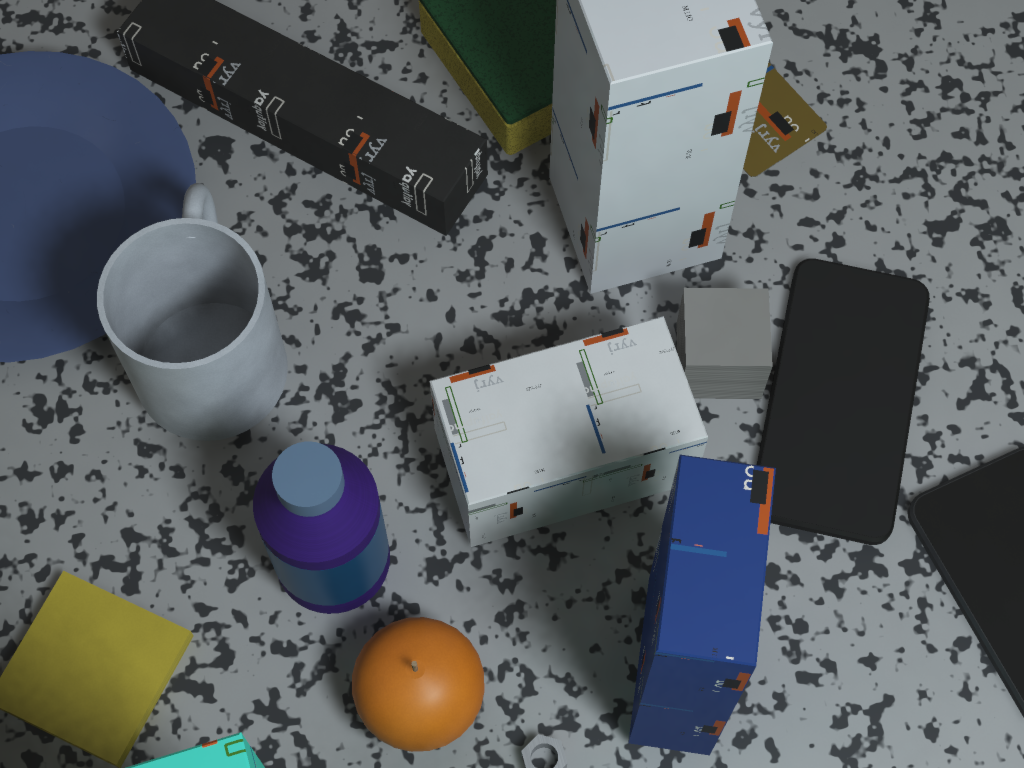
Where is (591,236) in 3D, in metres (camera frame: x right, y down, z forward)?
(0.040, -0.073, 0.883)

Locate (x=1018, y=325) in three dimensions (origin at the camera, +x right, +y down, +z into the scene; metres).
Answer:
(0.264, -0.030, 0.925)

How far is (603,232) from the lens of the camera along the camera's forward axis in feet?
2.85

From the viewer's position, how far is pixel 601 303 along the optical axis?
0.93m

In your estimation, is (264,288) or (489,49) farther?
(489,49)

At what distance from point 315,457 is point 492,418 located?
103 mm

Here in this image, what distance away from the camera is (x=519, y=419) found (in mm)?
835

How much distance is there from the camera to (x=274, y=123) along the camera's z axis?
0.94 metres

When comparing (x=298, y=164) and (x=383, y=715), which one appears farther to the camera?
(x=298, y=164)

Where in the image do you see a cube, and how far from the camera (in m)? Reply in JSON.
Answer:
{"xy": [725, 342], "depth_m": 0.875}

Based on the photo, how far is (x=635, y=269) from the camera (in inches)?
36.22

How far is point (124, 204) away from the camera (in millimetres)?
948

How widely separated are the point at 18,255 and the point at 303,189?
6.05 inches

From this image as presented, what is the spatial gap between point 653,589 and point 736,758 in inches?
4.16

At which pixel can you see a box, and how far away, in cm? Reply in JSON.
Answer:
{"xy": [703, 604], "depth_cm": 68.7}

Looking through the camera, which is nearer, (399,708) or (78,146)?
(399,708)

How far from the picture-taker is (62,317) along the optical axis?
0.91 m

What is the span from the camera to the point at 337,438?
90.0 centimetres

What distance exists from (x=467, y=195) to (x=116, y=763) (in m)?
0.34
